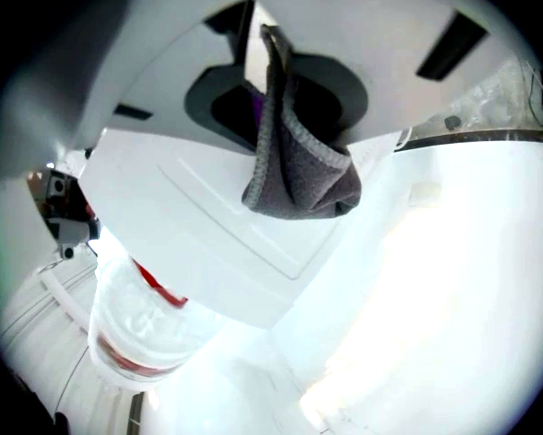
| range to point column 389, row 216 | 307 mm. |
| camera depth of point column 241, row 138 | 75 mm. |
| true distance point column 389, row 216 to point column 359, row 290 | 226 mm. |
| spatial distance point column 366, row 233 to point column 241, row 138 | 400 mm. |
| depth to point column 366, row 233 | 336 mm. |
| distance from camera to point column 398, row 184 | 341 mm. |
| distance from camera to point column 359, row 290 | 247 mm. |
